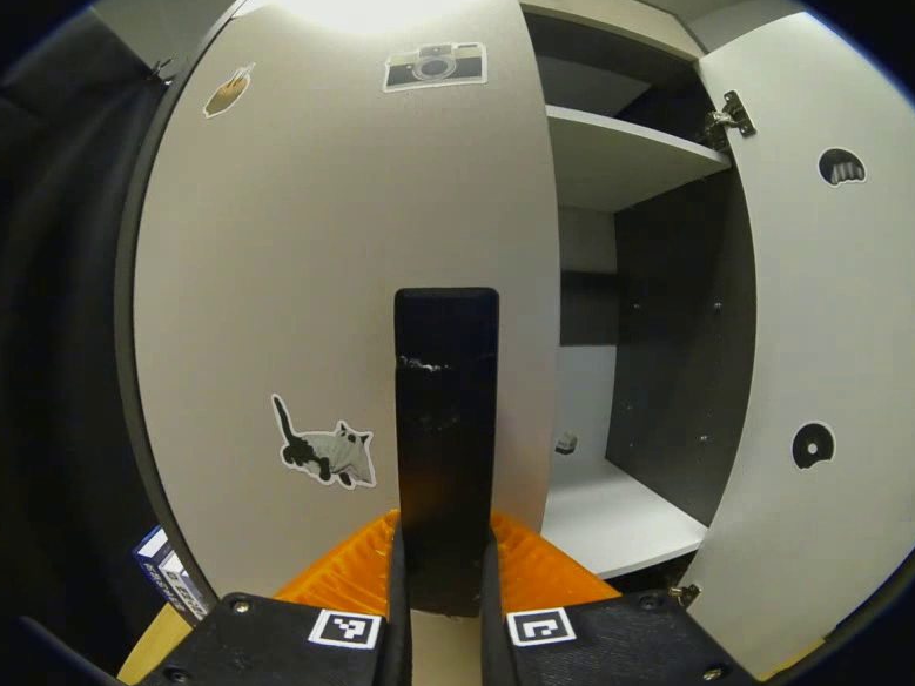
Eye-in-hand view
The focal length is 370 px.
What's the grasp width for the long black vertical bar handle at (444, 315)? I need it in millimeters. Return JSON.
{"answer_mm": 28}

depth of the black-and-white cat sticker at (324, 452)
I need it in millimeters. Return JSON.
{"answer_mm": 148}

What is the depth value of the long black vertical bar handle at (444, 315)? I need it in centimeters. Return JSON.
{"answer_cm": 10.2}

